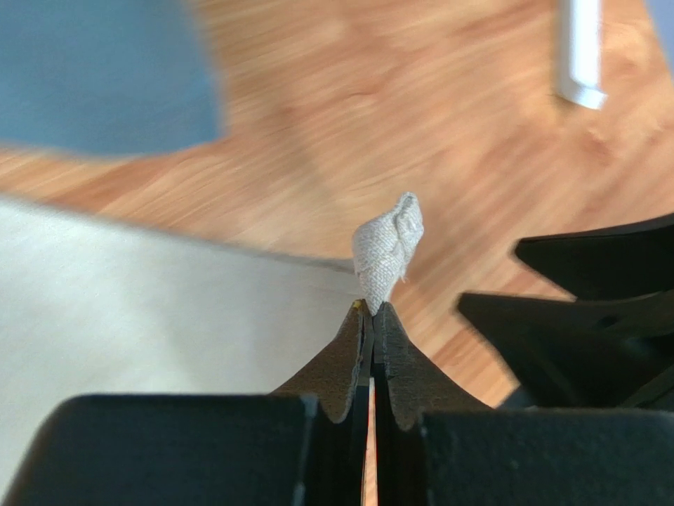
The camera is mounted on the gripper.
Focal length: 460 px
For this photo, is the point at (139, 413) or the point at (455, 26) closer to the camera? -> the point at (139, 413)
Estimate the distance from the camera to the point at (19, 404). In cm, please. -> approx. 22.6 cm
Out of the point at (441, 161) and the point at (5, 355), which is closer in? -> the point at (5, 355)
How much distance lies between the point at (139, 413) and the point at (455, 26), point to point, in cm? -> approx. 37.2 cm
